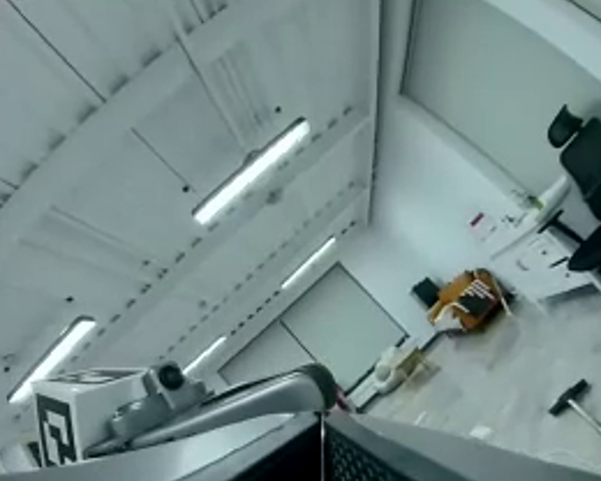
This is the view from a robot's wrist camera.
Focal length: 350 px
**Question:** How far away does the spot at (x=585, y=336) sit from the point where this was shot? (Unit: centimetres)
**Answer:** It's 185.6 centimetres away.

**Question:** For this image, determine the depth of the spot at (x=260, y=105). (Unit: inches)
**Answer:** I'd estimate 107.5 inches.

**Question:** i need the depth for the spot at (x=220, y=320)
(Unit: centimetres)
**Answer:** I'd estimate 499.6 centimetres.

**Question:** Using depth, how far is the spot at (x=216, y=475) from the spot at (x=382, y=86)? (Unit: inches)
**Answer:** It comes to 154.5 inches.

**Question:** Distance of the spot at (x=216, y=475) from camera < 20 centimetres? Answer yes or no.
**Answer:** Yes.

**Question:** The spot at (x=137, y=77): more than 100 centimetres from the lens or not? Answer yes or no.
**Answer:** Yes.

